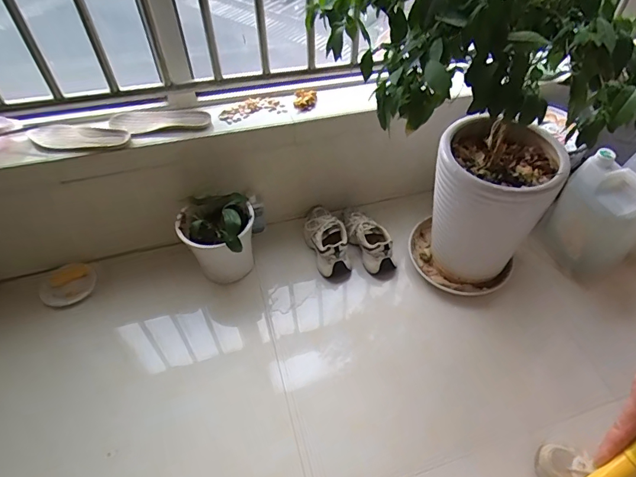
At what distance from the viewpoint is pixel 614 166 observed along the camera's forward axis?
3.810 ft

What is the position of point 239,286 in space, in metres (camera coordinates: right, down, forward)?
(-0.240, 0.148, 1.416)

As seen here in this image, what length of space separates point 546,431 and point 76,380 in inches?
56.10

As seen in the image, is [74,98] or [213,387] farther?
[213,387]

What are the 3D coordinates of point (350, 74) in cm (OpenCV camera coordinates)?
(10.1, -49.6, 134.4)

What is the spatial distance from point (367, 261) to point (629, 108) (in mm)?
807

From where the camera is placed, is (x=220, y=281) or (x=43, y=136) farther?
(x=220, y=281)

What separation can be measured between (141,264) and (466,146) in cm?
102.8

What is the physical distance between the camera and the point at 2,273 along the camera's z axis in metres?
1.400

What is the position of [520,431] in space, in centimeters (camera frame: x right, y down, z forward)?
(49.4, 47.0, 104.4)

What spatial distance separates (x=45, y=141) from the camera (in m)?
1.204

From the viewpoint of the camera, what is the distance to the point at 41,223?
131.9cm

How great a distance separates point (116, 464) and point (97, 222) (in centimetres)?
67.3

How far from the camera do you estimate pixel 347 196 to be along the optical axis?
1.513 metres

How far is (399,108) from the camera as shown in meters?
0.736

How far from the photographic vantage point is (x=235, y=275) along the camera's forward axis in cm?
137.9

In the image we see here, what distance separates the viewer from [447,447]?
1.050 metres

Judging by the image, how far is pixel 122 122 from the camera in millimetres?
1262

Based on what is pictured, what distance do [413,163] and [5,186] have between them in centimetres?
114.4

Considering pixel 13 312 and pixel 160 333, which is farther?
pixel 160 333

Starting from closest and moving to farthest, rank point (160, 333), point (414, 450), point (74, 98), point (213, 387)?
point (414, 450)
point (74, 98)
point (213, 387)
point (160, 333)

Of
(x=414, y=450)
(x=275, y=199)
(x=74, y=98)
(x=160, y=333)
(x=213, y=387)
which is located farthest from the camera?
(x=160, y=333)

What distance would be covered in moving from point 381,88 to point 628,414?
23.99 inches
